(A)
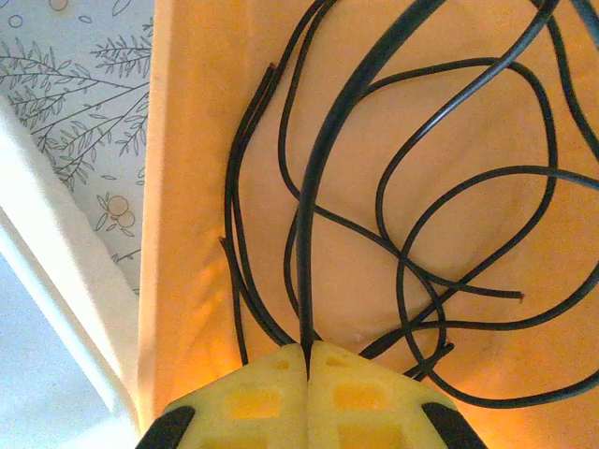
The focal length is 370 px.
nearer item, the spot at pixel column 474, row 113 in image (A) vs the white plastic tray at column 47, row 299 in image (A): The white plastic tray at column 47, row 299 in image (A).
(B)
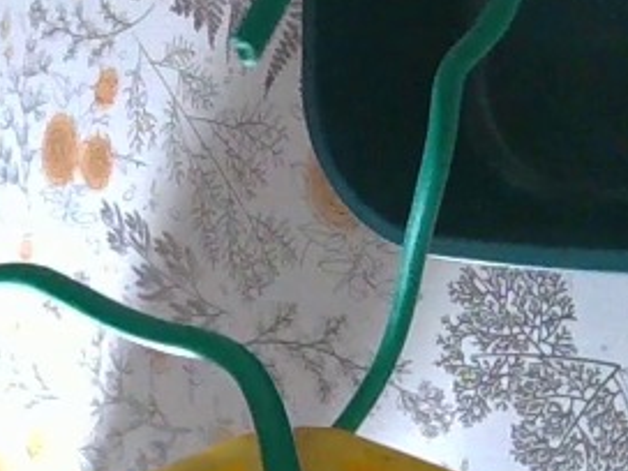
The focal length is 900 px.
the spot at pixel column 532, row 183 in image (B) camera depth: 0.272m.
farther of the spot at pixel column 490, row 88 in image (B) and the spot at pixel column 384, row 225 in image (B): The spot at pixel column 490, row 88 in image (B).
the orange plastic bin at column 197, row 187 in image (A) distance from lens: 0.133m.
